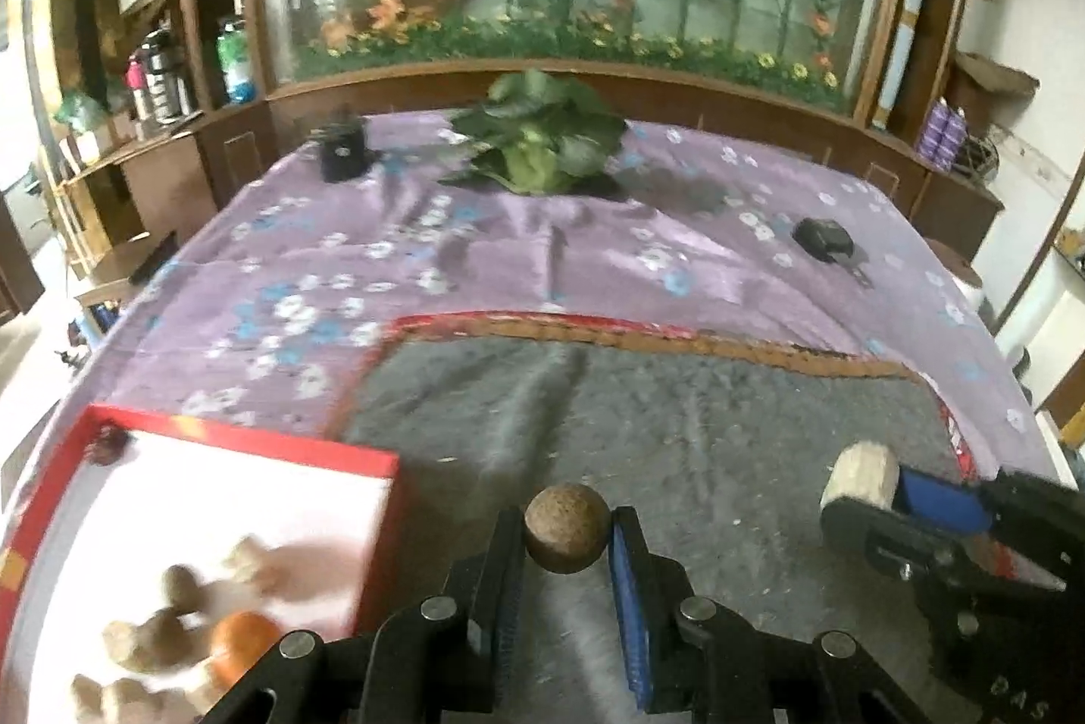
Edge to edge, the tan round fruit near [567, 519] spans 21 mm.
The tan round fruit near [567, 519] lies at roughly 109 mm from the camera.
